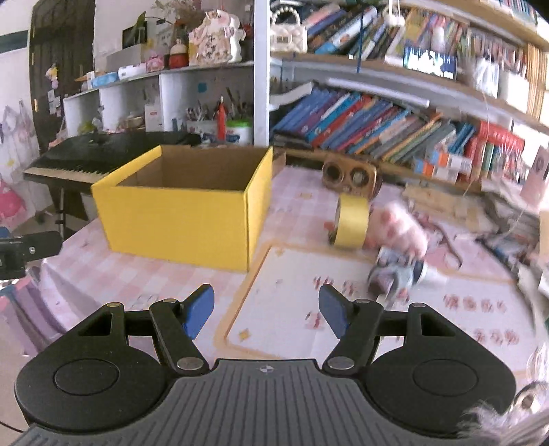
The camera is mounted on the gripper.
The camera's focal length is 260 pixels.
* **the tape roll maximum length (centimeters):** 8
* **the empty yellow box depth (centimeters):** 31
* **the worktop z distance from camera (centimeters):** 29
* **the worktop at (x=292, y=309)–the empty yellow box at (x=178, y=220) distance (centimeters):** 18
